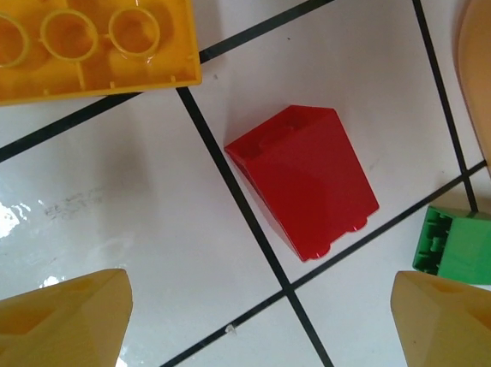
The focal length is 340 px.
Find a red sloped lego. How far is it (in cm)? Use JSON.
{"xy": [302, 180], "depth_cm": 9.8}
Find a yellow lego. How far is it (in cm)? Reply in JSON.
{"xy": [78, 33], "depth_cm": 9.5}
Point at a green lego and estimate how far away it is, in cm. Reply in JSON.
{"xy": [464, 245], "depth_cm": 14.9}
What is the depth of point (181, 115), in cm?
11.8
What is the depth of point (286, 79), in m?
0.13
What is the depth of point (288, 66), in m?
0.13
